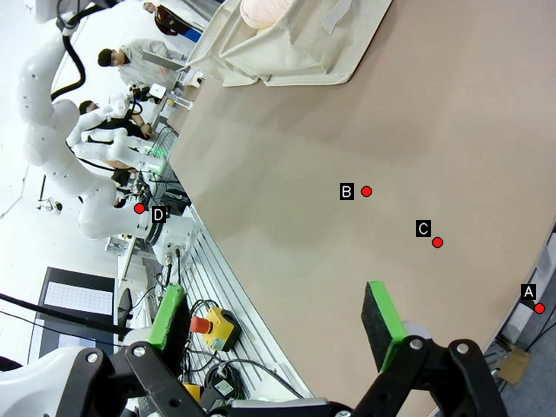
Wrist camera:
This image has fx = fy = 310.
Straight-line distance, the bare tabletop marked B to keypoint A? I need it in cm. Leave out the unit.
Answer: 23.2
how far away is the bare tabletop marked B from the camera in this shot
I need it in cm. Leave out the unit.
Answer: 31.8
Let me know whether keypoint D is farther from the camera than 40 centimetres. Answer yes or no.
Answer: Yes
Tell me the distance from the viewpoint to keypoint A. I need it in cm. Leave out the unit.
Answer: 23.3
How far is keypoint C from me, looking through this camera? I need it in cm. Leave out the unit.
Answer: 23.5
